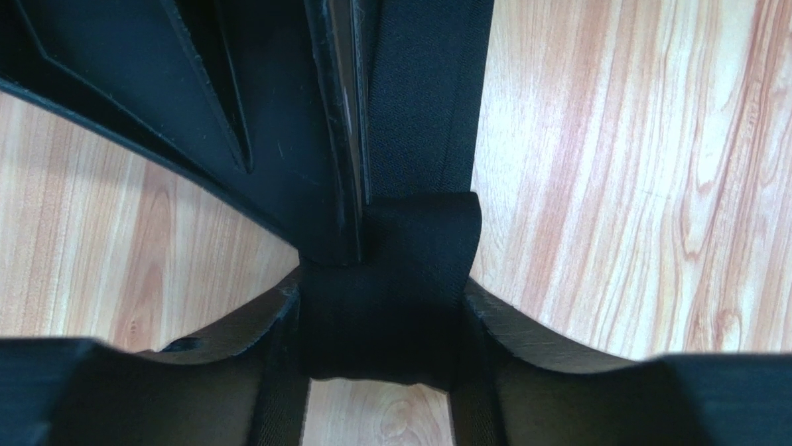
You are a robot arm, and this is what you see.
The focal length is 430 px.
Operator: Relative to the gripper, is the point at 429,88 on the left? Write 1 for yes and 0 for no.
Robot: 0
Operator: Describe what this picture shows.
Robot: A close-up view of black gripper fingers holding a piece of black fabric-like material next to a black, ribbed, hard-looking object, above a light wood-grain surface.
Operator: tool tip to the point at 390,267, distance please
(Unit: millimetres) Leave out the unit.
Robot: 25
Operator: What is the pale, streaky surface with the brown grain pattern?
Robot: It is a wood-grain surface, like a tabletop or floor.
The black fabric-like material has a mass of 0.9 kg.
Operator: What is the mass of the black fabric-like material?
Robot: Its mass is 0.9 kg.
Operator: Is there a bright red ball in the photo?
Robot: No, there isn't.
